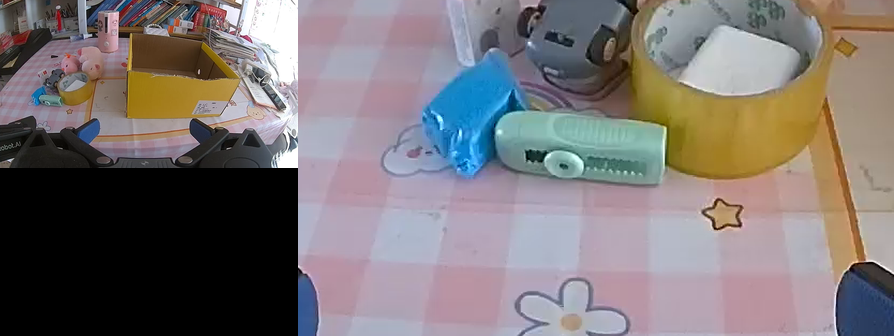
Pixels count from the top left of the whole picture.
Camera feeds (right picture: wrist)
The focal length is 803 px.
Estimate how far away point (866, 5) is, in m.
0.42
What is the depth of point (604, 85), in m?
0.35
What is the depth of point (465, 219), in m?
0.31
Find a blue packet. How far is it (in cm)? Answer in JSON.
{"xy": [471, 114], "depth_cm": 31.9}
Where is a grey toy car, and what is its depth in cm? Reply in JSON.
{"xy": [585, 21], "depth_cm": 34.0}
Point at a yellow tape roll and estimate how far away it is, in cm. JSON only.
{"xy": [727, 80], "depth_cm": 33.1}
